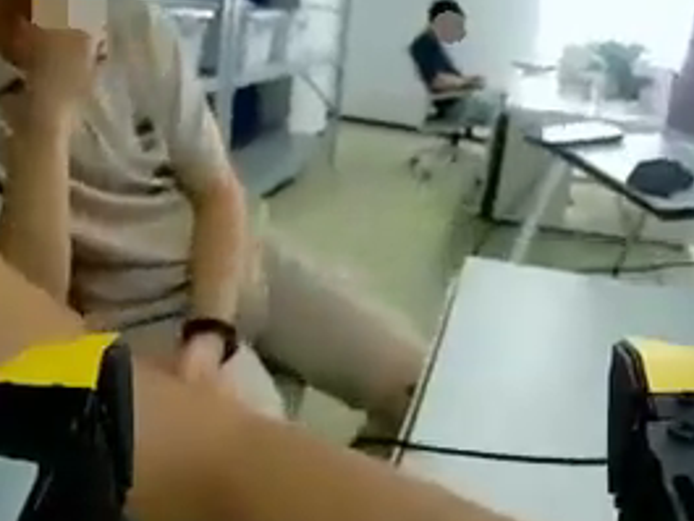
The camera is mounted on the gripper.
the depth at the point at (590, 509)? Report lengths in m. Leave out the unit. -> 0.304
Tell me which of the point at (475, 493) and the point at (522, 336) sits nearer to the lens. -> point at (475, 493)
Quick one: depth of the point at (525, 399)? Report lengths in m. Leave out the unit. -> 0.412
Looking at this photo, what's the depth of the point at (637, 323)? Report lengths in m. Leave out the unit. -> 0.517
